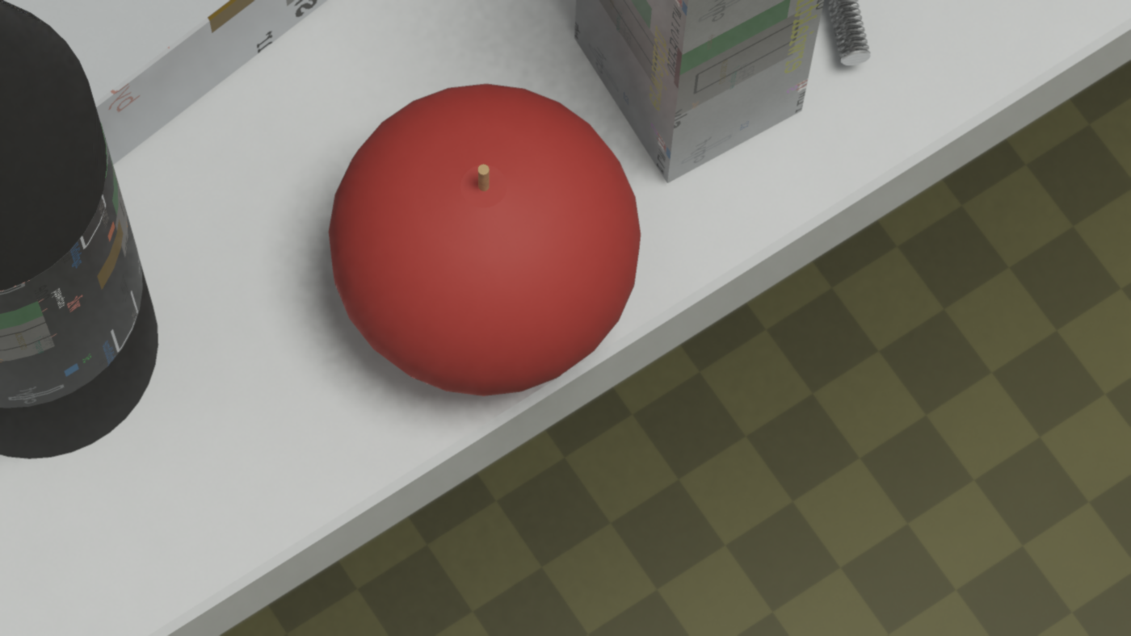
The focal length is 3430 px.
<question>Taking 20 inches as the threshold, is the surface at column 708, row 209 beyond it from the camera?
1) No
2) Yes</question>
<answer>2</answer>
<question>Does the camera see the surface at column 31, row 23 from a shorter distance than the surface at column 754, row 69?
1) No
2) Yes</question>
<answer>2</answer>
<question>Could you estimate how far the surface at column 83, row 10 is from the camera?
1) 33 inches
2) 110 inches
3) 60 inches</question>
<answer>1</answer>
